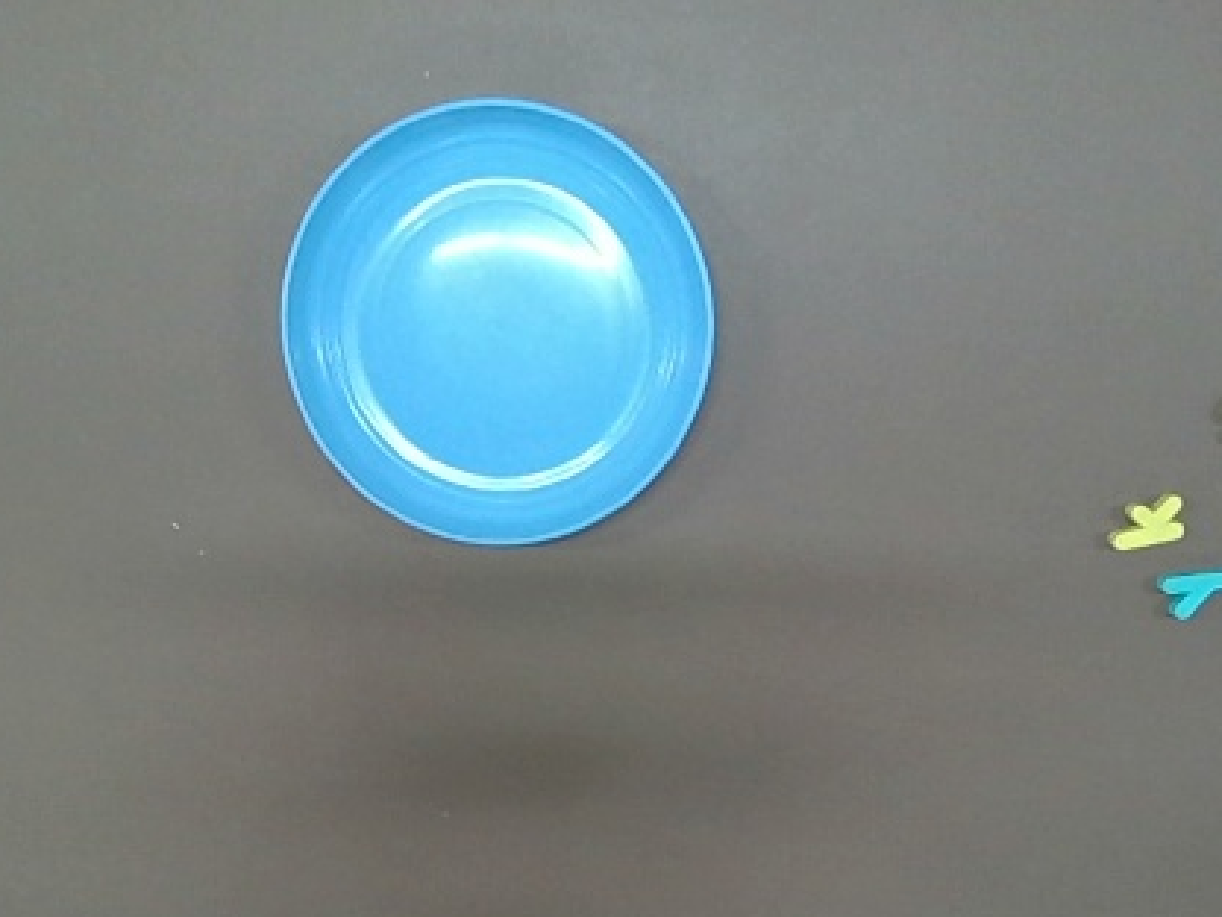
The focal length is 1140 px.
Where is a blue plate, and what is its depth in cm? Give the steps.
Position in the image: (494, 283)
Edge pixels: (497, 101), (497, 542)
Span in pixels = 542 - 101 = 441 px
Actual span ~ 19.7 cm
Depth = focal length * actual span / span in pixels = 1140 * 19.7 / 441 = 50.9 cm
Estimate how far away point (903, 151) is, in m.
0.516
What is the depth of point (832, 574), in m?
0.566
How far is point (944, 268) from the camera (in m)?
0.529
